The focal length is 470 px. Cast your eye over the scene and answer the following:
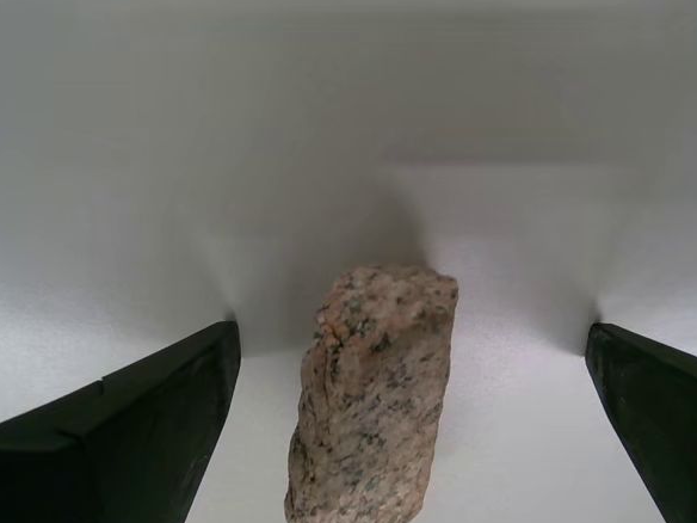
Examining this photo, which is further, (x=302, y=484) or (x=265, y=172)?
(x=265, y=172)

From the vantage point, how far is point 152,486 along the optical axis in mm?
74

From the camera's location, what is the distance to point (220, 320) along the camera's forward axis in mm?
114

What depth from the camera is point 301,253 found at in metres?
0.11

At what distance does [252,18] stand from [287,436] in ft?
0.33

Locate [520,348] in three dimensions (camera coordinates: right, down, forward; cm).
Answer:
(4.2, 2.1, 11.2)

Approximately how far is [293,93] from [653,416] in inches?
3.61

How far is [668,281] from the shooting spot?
104 mm

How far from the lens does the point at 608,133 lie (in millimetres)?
94

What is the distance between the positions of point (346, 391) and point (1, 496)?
0.136 ft

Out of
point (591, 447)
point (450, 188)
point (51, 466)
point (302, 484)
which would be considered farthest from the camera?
point (591, 447)

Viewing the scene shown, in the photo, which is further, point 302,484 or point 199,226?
point 199,226

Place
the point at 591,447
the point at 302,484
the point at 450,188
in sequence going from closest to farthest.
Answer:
the point at 302,484, the point at 450,188, the point at 591,447

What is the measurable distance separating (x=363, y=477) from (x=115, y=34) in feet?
0.32

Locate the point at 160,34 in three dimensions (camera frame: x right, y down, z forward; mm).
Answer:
(-37, -44, 93)

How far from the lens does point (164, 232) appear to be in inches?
4.23

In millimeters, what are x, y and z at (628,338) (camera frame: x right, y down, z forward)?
(56, 15, 91)

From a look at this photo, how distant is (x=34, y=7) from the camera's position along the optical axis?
0.09 m

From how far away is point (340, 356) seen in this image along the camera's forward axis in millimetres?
71

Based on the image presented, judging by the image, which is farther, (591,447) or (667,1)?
(591,447)

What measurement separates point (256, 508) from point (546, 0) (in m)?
0.14

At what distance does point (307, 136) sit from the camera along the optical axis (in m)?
0.10

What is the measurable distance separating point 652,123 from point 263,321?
0.312 feet
